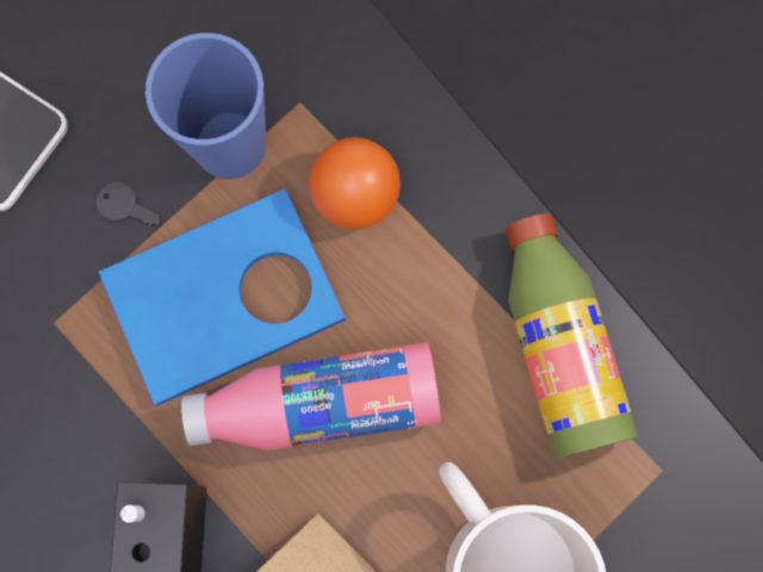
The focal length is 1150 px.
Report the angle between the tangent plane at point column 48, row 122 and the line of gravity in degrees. 90
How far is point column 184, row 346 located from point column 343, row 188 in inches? 5.6
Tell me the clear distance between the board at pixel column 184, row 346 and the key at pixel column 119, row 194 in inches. 0.6
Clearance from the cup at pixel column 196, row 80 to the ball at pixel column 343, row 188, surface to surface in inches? 1.4
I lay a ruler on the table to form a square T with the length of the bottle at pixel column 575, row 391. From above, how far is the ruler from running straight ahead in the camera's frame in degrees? 75
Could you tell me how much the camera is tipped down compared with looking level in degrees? 79
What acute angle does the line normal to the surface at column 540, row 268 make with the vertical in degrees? 27
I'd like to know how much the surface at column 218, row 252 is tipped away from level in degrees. 0
